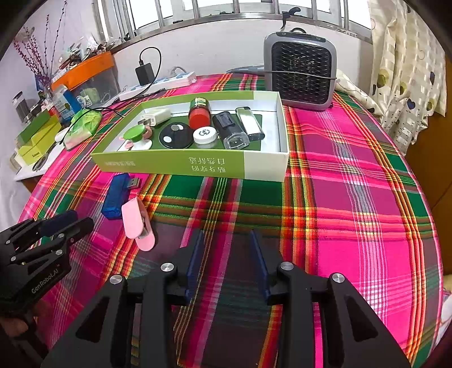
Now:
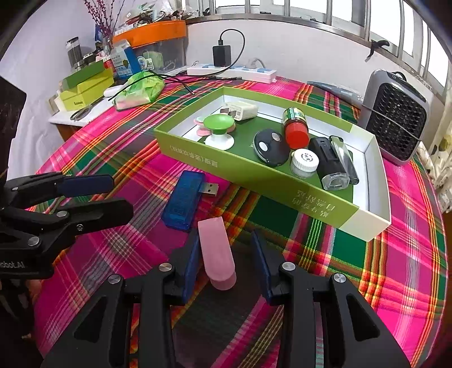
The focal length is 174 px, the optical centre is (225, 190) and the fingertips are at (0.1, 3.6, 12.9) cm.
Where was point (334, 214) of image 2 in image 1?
[228, 166]
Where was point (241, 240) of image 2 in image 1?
[159, 212]
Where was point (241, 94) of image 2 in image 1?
[157, 104]
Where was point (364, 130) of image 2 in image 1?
[268, 92]
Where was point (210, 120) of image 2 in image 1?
[128, 133]
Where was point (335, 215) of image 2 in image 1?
[230, 167]
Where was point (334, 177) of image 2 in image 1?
[230, 138]
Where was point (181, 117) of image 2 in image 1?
[110, 138]
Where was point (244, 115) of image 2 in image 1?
[158, 120]
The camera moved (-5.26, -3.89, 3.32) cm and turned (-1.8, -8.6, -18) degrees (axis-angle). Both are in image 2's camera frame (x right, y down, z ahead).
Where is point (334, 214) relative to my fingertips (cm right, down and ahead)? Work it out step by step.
Same point in image 1: (228, 166)
Lens distortion: too large to triangulate
Depth by eye ≈ 11.6 cm
Right of the camera ≈ 8.6 cm
Down from the camera ≈ 1.9 cm
Offset = (right, down, depth) − fingertips = (8.6, 1.9, 11.6) − (0.1, 3.6, 12.9) = (8.5, -1.7, -1.3) cm
Between the fingers? no
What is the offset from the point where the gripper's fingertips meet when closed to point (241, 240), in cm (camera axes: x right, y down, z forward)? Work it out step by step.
Same point in image 1: (159, 212)
Lens distortion: too large to triangulate
Depth by eye ≈ 12.6 cm
Right of the camera ≈ 1.2 cm
Down from the camera ≈ 3.8 cm
Offset = (right, down, depth) − fingertips = (1.2, 3.8, 12.6) − (0.1, 3.6, 12.9) = (1.1, 0.2, -0.3) cm
Between the fingers? yes
